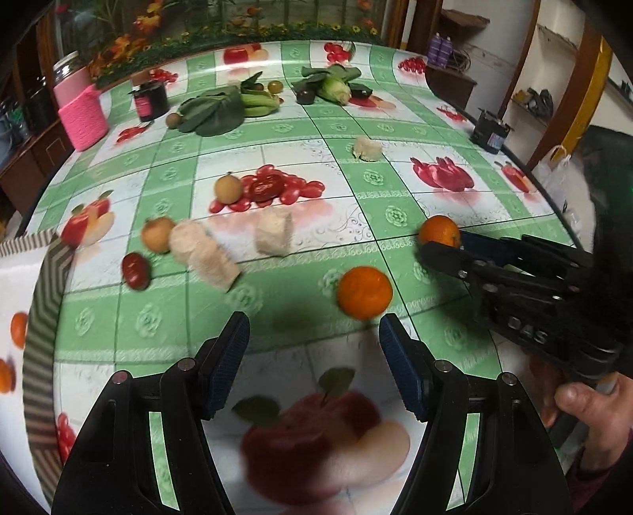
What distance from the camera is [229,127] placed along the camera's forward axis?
249mm

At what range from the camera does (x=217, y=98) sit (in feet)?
0.802

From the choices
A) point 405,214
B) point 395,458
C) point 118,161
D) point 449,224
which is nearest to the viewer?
point 395,458

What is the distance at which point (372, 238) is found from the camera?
0.581ft

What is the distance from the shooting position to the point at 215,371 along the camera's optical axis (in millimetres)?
72

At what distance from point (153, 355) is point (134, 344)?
0.017m

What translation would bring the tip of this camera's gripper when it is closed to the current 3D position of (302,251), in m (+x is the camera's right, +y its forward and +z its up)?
(-0.007, 0.036, 0.040)

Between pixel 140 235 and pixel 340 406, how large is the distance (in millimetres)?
191

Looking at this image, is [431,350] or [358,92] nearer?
[431,350]

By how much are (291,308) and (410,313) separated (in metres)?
0.076

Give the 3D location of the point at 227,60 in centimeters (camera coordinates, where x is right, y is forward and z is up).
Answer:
(-17.2, 34.6, 39.7)

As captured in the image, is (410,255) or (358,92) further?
(358,92)

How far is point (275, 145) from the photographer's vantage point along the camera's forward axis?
234mm

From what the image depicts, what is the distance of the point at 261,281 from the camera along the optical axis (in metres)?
0.152

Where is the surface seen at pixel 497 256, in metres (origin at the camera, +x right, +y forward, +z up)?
(0.133, 0.140, 0.002)

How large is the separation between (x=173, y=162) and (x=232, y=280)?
0.171 metres

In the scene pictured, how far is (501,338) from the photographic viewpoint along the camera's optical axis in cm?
13.4

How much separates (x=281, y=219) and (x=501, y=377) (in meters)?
0.137

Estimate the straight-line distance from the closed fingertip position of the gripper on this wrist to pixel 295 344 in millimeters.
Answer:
17

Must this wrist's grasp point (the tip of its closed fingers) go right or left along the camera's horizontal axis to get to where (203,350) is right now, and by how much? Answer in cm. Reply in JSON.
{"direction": "left", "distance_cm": 4.3}

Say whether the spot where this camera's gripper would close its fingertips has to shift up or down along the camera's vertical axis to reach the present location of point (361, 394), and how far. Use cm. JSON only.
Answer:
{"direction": "down", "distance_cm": 3.9}

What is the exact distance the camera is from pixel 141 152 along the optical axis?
0.228 meters

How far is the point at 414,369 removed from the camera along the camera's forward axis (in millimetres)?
74

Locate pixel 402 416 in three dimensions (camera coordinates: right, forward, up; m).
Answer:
(0.050, 0.110, -0.088)

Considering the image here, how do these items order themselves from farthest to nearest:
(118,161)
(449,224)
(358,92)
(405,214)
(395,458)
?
(358,92) → (118,161) → (405,214) → (449,224) → (395,458)

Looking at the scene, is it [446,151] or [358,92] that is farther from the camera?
[358,92]

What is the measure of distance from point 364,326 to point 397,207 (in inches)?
4.35
